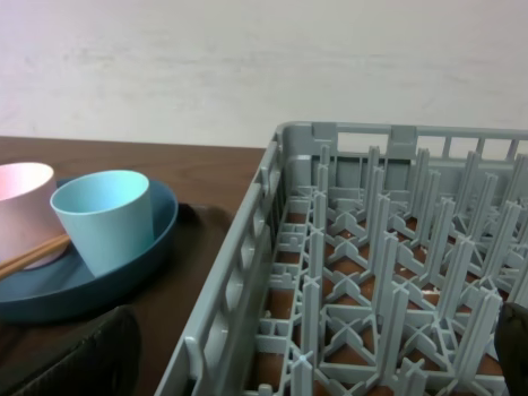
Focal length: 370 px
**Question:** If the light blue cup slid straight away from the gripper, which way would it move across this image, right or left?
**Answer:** Left.

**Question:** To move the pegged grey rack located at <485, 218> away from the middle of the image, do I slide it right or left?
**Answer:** Right.

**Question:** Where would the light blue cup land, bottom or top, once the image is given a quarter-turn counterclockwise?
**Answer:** Bottom.

